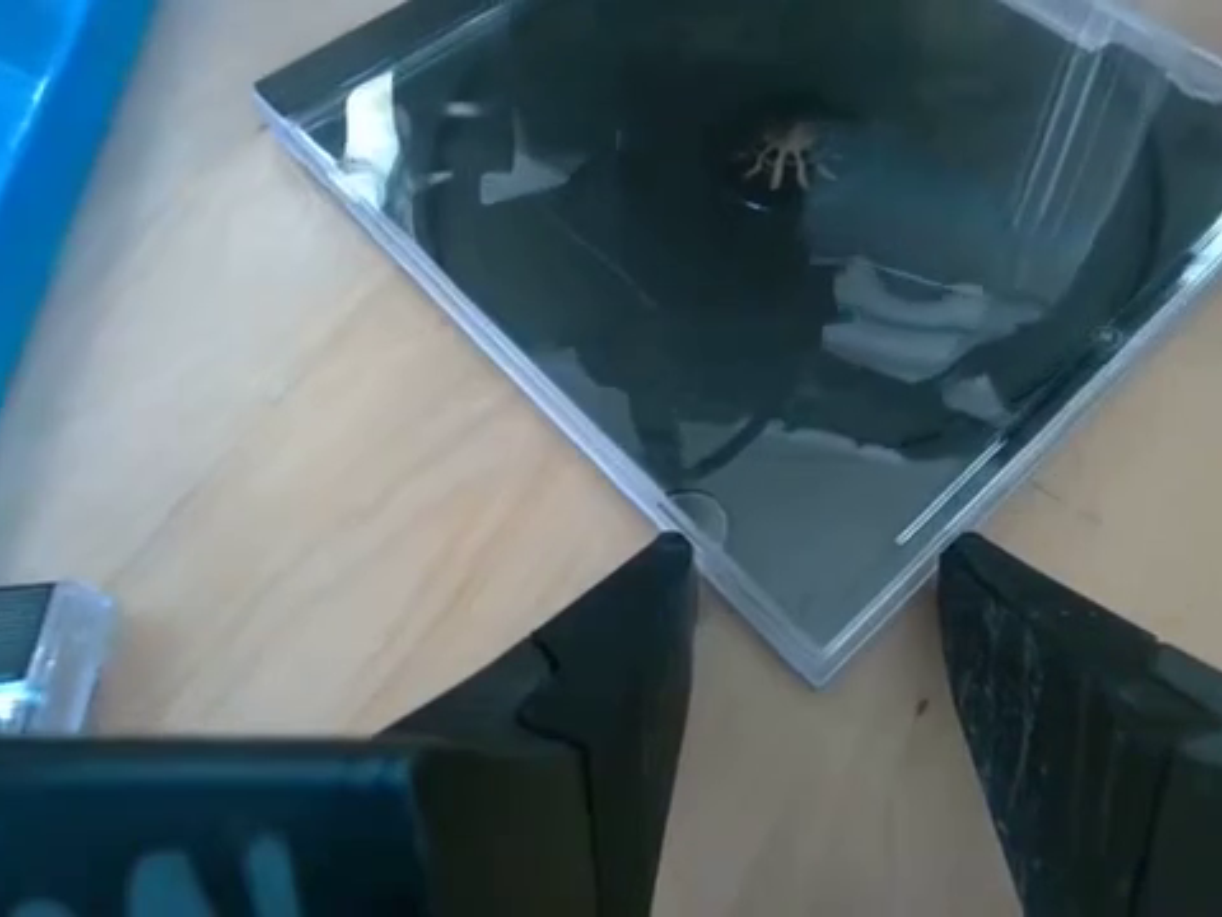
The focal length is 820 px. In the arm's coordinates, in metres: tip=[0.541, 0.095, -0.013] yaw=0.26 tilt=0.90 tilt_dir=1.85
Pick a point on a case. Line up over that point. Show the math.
Case: at (808, 233)
Going straight down, the gripper lands at: (815, 606)
Gap right in the image ~ 0.001 m
Gap up in the image ~ 0.062 m
Image right, in the arm's axes = (cos(yaw), sin(yaw)) = (cos(0.26), sin(0.26)) = (0.966, 0.257)
Image up, in the arm's axes = (-sin(yaw), cos(yaw)) = (-0.257, 0.966)
Move = gap right * image right + gap up * image up = 0.001 * (0.966, 0.257) + 0.062 * (-0.257, 0.966) = (-0.015, 0.060) m
Target = tip + move = (0.541, 0.095) + (-0.015, 0.060) = (0.526, 0.155) m
Distance to move = sqrt((-0.015)**2 + 0.060**2) = 0.062 m
Lined up before moving (within 0.02 m)? 0.062 >= 0.02, so no
